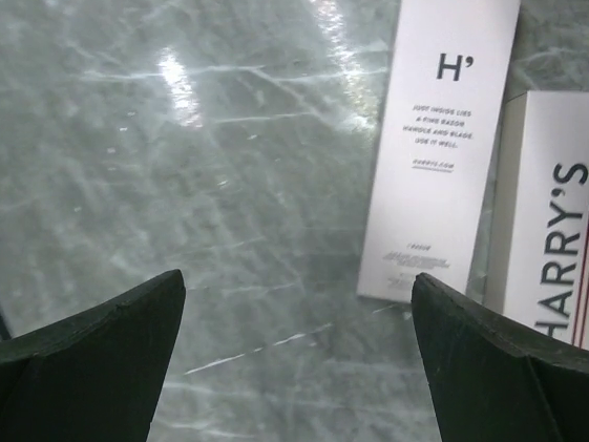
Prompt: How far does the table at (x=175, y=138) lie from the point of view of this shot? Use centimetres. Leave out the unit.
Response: 25.5

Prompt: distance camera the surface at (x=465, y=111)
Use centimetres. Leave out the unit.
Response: 20.0

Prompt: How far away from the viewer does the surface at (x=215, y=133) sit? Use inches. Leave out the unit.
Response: 9.9

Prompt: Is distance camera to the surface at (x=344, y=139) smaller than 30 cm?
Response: yes

